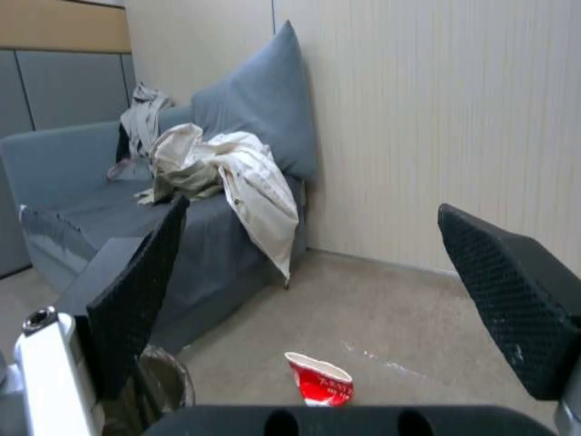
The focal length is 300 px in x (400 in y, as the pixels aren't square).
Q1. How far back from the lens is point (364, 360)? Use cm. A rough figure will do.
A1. Roughly 72 cm

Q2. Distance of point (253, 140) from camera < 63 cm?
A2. No

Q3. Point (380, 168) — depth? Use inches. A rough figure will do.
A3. Roughly 41 in

